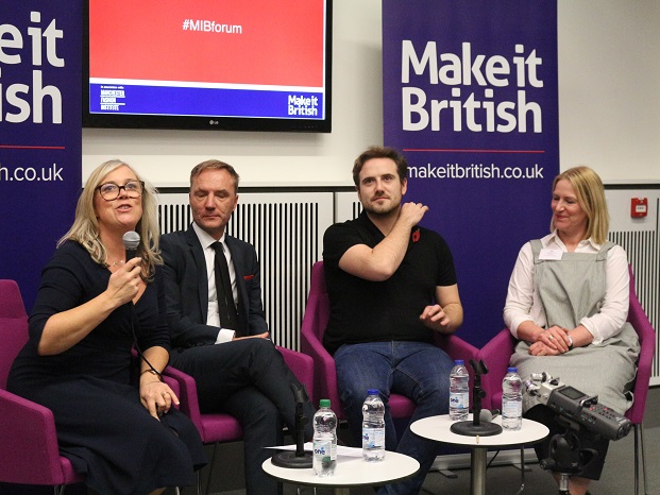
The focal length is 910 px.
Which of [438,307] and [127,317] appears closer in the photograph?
[127,317]

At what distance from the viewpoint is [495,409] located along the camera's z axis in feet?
11.6

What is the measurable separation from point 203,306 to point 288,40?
1539mm

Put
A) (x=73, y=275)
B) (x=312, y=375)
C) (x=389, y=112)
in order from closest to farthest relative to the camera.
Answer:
(x=73, y=275) < (x=312, y=375) < (x=389, y=112)

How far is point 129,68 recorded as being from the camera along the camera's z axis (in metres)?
4.20

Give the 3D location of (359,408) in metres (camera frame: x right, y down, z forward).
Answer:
(0.11, 0.62, 3.52)

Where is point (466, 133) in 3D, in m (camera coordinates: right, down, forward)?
(0.69, -0.58, 4.64)

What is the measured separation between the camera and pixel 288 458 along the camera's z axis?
2.64 metres

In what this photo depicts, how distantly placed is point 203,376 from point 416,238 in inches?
45.8

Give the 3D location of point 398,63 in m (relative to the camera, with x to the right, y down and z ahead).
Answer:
(0.33, -0.90, 4.47)

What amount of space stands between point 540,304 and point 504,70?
1.30m

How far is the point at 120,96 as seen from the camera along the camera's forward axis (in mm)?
4204

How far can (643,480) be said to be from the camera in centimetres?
413

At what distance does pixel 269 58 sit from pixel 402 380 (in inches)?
69.2

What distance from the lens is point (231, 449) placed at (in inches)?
168

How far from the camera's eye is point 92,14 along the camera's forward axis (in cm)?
408

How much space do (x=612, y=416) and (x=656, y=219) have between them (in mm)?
3008

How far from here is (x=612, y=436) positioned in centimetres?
246

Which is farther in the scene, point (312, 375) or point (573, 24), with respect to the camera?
point (573, 24)

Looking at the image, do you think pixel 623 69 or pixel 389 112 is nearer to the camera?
pixel 389 112

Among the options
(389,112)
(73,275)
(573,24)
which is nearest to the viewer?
(73,275)

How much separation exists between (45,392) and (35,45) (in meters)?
1.58

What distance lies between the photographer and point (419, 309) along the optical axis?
387 centimetres
